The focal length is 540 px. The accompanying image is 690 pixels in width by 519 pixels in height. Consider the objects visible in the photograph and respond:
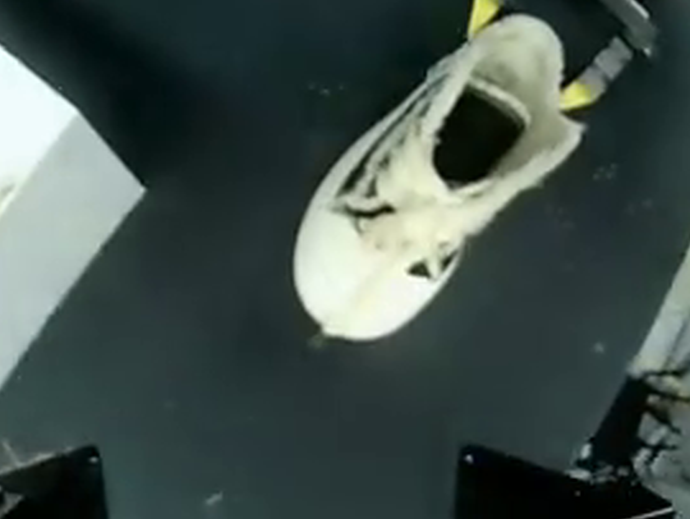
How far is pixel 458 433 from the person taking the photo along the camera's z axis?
14.26 inches

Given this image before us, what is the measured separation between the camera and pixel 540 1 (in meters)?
0.423

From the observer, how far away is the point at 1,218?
7.94 inches

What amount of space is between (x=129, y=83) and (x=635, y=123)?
0.420 m

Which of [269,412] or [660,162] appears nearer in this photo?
[269,412]

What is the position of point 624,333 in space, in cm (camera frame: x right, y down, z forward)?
(22.8, 5.8, 39.4)

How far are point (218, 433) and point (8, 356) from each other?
150mm

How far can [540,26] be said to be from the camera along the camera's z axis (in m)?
0.361

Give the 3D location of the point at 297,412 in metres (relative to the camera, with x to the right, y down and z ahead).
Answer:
(-0.030, 0.101, 0.346)

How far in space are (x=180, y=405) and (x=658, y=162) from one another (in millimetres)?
438

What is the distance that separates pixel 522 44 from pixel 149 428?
1.253ft

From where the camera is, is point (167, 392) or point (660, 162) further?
point (660, 162)

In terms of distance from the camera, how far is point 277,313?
0.353m

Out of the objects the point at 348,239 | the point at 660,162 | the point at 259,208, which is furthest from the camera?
the point at 660,162

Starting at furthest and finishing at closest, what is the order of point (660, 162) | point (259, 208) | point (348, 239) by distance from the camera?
point (660, 162) > point (259, 208) > point (348, 239)

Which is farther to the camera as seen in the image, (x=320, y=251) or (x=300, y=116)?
(x=300, y=116)

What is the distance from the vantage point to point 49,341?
0.324 meters

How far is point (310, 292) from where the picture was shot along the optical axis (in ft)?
1.109

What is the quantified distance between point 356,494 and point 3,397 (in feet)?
0.838

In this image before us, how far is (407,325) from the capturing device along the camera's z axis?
0.366 metres

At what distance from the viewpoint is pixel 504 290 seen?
0.380 metres

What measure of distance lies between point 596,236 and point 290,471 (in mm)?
291

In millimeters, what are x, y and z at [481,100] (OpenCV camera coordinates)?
(107, -120, 394)
